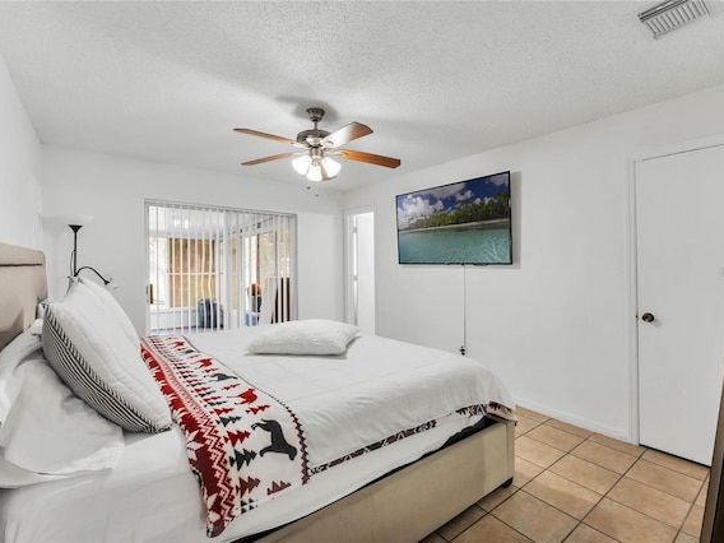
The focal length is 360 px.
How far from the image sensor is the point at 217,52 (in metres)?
1.84

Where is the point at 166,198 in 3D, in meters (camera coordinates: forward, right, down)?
(3.74, -2.01, -0.75)

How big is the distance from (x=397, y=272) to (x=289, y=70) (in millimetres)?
2825

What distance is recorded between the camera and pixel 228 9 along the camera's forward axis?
5.07 feet

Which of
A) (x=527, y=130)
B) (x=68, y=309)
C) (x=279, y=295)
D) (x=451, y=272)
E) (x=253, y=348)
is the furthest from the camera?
(x=279, y=295)

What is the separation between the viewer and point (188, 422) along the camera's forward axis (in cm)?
123

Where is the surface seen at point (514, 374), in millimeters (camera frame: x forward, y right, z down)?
(3340, 1391, 938)

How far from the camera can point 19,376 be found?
1.06 meters

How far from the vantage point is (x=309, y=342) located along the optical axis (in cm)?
225

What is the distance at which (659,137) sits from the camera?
2485 mm

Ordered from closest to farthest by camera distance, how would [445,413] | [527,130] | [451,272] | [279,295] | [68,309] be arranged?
[68,309]
[445,413]
[527,130]
[451,272]
[279,295]

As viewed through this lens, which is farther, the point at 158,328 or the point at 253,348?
the point at 158,328

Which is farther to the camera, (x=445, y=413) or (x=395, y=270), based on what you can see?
(x=395, y=270)

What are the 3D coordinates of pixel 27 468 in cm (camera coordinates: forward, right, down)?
(94, -87, 51)

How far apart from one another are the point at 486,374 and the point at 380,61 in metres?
1.79

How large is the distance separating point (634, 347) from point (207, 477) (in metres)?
2.86

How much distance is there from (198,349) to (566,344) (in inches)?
110

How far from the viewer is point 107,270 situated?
345 cm

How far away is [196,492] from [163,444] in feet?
0.62

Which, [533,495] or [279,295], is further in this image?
[279,295]

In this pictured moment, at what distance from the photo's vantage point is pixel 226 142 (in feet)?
10.2

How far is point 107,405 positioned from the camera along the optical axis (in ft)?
3.76

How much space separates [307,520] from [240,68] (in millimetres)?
2163
